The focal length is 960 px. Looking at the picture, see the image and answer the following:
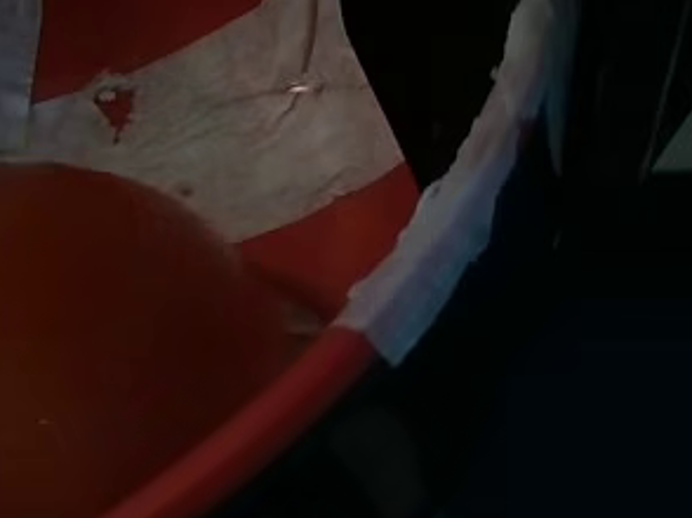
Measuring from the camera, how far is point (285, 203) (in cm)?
11.5

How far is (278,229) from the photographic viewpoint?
11.4 centimetres

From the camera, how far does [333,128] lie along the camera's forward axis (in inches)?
4.56

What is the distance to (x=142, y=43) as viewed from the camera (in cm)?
13.4

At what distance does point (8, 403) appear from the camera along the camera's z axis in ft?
0.25

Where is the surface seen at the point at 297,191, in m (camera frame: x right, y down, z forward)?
(-0.006, -0.008, 0.115)

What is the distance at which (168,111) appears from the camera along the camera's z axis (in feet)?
0.42

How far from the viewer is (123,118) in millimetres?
129

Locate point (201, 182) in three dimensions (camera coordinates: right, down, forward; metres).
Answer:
(-0.018, -0.009, 0.124)

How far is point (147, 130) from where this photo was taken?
12.7cm

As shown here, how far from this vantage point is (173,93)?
13.0 centimetres
